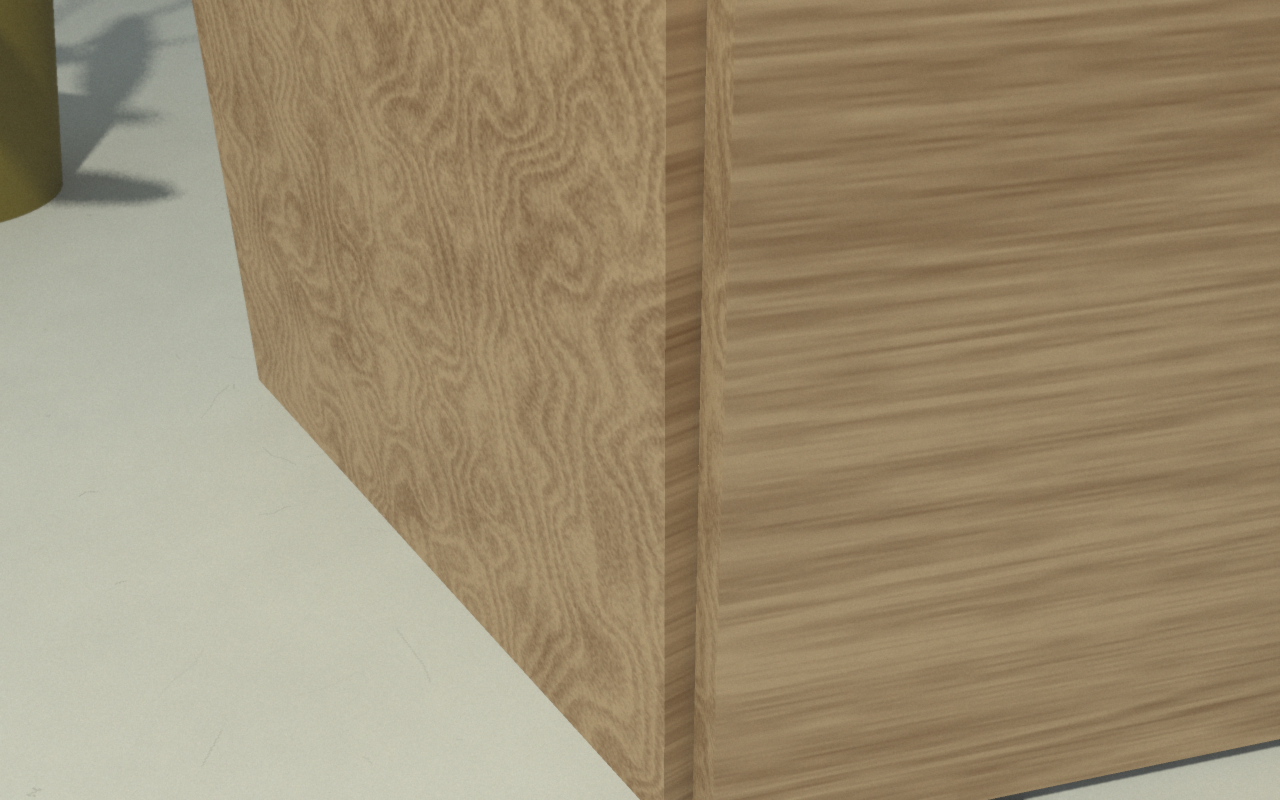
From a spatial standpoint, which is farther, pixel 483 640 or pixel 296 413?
pixel 296 413

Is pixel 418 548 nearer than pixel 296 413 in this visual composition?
Yes

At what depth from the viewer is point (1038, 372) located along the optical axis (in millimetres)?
233

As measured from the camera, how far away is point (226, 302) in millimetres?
487

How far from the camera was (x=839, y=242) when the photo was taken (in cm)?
21.0

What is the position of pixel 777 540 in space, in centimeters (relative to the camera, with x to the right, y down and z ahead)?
(2.4, 2.4, 23.8)

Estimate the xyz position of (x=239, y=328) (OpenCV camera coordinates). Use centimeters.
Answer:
(-13.6, -2.4, 47.1)

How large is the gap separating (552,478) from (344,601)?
9.6 cm

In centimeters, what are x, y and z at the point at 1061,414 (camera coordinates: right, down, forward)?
(7.3, 0.2, 23.9)

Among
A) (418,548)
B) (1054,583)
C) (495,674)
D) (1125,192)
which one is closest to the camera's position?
(1125,192)

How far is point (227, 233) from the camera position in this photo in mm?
536

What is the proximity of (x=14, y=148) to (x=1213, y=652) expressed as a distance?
1.518 feet

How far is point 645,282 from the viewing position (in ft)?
0.741

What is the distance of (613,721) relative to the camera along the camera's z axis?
0.957 ft

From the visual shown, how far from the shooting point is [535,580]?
0.303 m

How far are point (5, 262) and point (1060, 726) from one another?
0.414 meters

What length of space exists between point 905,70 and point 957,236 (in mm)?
30

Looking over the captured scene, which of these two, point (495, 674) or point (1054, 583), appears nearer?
point (1054, 583)

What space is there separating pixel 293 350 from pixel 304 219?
0.056 meters

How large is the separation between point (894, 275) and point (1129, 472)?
2.66 inches

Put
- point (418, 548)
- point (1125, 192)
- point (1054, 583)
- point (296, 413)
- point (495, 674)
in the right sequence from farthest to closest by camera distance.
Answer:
point (296, 413) → point (418, 548) → point (495, 674) → point (1054, 583) → point (1125, 192)

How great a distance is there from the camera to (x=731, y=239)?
0.205 metres

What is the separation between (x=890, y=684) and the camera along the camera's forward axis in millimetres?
263
